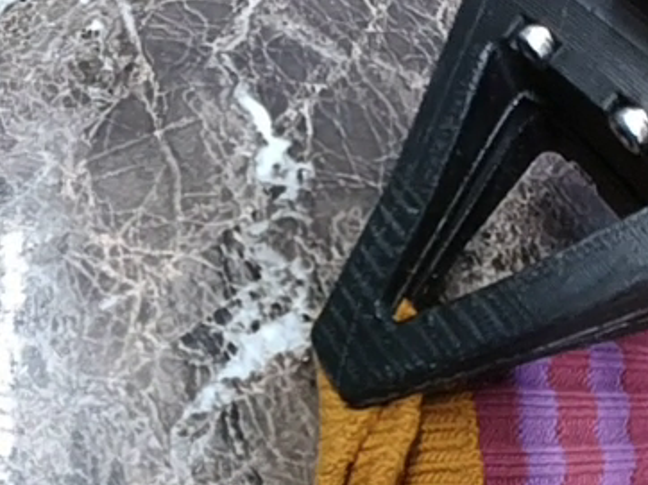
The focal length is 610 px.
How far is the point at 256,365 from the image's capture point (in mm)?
113

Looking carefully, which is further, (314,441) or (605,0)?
(314,441)

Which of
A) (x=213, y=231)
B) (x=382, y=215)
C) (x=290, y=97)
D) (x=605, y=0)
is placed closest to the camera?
(x=605, y=0)

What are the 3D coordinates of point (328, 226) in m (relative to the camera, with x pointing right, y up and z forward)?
(0.001, 0.003, 0.131)

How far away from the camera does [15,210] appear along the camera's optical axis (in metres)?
0.12

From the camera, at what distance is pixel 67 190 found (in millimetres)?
120

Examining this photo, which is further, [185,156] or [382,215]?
[185,156]

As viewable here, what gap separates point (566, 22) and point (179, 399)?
90 mm

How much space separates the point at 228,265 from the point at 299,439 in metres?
0.04

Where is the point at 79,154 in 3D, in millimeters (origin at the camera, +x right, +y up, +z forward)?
(-53, 19, 125)

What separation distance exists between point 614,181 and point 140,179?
94 mm

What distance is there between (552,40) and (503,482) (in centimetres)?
7.8

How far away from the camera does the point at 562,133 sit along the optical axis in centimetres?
10.7

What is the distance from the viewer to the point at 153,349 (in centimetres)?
11.0

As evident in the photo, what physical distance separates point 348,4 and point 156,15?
5.4cm

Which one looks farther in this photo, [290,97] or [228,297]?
[290,97]

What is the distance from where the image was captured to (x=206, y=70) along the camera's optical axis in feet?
0.47

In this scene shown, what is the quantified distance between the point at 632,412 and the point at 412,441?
5.4 centimetres

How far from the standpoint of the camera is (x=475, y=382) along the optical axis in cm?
11.2

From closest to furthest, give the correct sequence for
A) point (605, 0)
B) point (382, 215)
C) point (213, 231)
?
point (605, 0)
point (382, 215)
point (213, 231)

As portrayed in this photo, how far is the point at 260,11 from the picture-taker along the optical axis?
15.7cm

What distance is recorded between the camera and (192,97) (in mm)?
139

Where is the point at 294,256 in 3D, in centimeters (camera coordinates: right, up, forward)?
(-0.6, -0.3, 12.6)
